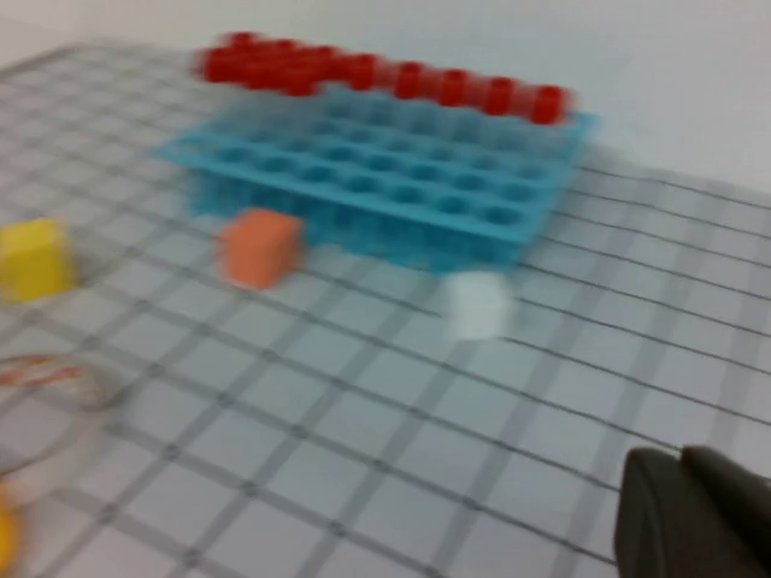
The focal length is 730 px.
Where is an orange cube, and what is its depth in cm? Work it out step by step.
Pixel: (263, 240)
Edge pixels: (223, 249), (301, 249)
Size in pixels = 301 - 223 = 78 px
Actual size ≈ 4.7 cm
Depth = focal length · actual size / size in pixels = 730 · 4.7 / 78 = 44.0 cm
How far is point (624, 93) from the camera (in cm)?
54.1
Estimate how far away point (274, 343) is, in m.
0.40
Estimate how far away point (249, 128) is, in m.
0.49
